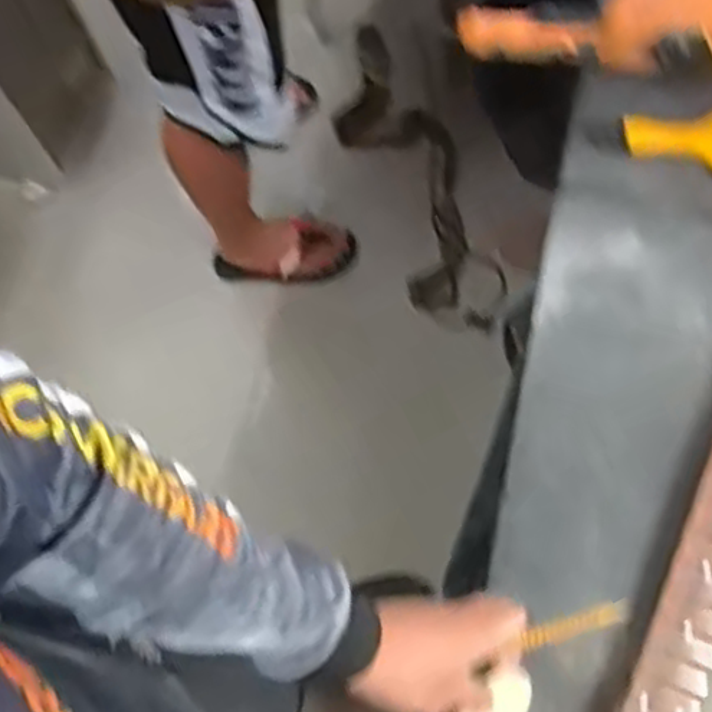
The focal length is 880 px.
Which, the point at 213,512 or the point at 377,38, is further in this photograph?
the point at 377,38

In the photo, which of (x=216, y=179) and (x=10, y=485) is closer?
(x=10, y=485)

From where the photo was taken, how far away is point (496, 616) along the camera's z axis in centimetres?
61.0

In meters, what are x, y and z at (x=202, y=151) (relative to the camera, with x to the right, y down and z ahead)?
(-0.258, -0.345, 1.571)

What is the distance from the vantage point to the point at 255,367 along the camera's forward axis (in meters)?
1.710

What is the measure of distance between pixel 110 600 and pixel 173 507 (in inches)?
2.18

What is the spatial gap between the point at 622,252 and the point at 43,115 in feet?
4.429

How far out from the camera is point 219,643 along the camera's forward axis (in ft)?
1.638

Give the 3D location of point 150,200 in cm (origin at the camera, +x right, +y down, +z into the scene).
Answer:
(-36.3, -27.4, 164.8)

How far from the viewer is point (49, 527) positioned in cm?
41.5

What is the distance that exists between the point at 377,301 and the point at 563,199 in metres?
0.853

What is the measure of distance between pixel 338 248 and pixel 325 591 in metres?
1.152

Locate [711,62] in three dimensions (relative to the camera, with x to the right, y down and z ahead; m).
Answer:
(0.323, -0.267, 0.793)

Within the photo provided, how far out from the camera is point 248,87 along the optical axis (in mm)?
1152

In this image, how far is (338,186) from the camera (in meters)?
1.823

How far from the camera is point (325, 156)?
5.950ft

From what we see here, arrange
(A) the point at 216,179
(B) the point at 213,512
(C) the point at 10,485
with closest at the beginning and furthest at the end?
(C) the point at 10,485 → (B) the point at 213,512 → (A) the point at 216,179

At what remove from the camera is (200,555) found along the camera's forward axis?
1.541 ft

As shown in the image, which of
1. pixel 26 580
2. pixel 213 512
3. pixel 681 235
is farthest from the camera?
pixel 681 235

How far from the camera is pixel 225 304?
1688mm

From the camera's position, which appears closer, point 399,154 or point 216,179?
point 216,179

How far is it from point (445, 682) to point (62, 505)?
0.987ft

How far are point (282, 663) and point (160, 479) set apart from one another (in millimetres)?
148
